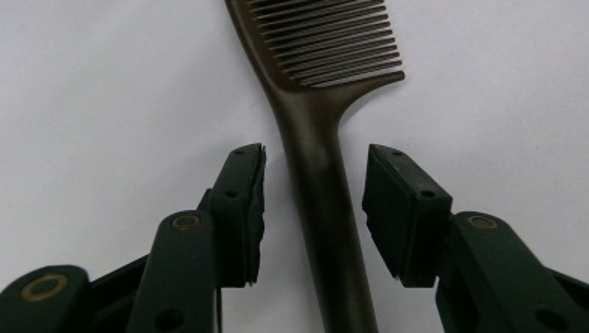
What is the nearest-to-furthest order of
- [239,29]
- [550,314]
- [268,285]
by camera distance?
[550,314] → [239,29] → [268,285]

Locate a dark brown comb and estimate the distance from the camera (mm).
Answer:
(323,141), 102 mm

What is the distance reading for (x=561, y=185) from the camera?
0.121 m

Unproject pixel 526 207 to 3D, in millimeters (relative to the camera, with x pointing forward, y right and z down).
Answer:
(122, 88, 16)

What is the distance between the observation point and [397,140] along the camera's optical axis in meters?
0.120

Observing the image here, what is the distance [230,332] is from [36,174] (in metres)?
0.097

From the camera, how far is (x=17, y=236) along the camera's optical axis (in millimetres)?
127

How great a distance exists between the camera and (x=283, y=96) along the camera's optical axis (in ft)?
0.348

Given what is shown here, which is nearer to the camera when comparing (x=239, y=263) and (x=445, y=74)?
(x=239, y=263)

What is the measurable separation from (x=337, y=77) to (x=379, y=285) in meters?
0.081

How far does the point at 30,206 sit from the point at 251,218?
10.2 cm

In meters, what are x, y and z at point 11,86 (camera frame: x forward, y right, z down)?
(0.119, -0.104, -0.030)

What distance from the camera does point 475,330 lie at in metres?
0.060

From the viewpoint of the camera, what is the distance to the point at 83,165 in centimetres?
12.2

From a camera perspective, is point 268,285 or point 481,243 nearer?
point 481,243

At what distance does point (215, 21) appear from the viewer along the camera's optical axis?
4.53 inches

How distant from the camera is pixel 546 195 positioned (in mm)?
122
